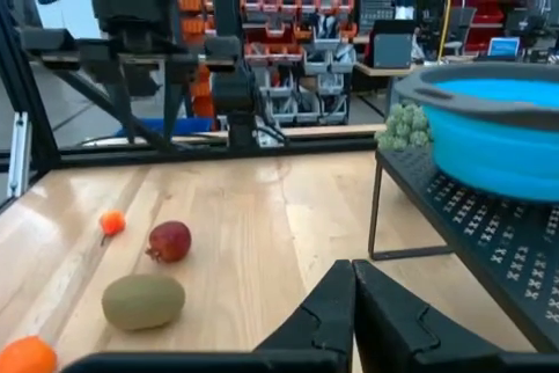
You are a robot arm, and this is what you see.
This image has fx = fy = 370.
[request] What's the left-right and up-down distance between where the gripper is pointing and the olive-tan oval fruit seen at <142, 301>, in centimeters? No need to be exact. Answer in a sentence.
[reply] 16 centimetres left and 14 centimetres down should do it.
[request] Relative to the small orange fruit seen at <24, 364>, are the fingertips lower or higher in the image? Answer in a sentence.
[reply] In the image, the fingertips appear higher than the small orange fruit seen at <24, 364>.
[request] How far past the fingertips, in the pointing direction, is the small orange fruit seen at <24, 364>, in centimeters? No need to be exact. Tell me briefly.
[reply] About 13 centimetres, forward only.
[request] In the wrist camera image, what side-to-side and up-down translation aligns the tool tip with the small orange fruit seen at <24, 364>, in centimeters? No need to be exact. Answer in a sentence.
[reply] Correction is 24 centimetres left and 16 centimetres down.
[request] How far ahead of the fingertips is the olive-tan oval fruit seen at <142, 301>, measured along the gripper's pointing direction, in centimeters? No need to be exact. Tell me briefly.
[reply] Approx. 19 centimetres.
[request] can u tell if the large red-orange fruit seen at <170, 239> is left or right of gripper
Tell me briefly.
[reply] Left, that's it.
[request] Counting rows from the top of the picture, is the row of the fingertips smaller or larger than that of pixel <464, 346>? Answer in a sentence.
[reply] The row number is smaller for the fingertips.
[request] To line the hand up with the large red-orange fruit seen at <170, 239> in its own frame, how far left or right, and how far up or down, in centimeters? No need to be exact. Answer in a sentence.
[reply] In the gripper's frame, pointing the fingers straight at the large red-orange fruit seen at <170, 239> calls for a shift of 18 centimetres left and 13 centimetres down.
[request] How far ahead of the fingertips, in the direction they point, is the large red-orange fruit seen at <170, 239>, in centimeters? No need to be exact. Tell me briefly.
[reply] About 29 centimetres along the axis.
